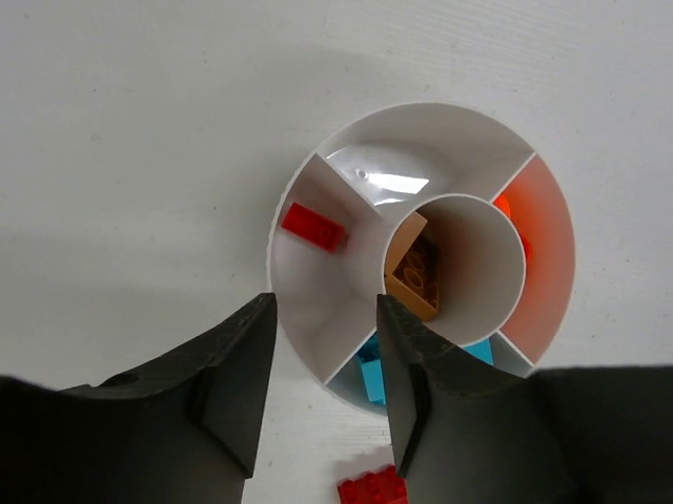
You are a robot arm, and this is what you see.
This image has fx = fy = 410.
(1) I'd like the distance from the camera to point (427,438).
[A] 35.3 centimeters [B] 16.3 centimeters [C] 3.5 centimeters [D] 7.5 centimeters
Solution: D
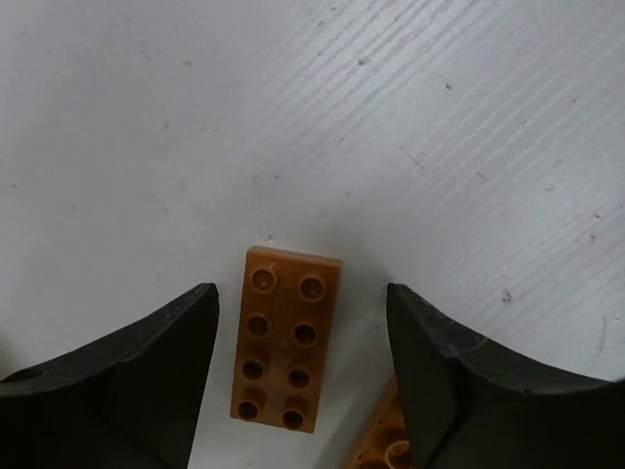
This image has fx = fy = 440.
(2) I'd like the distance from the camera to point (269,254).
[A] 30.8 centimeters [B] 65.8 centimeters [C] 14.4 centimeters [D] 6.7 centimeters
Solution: C
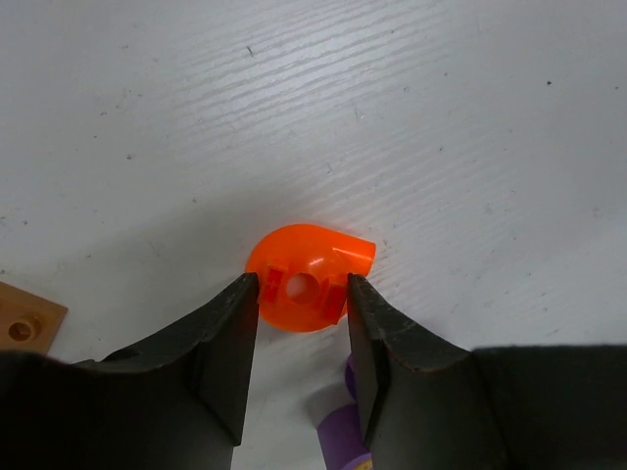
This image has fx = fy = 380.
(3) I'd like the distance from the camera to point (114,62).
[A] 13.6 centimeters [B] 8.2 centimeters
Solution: A
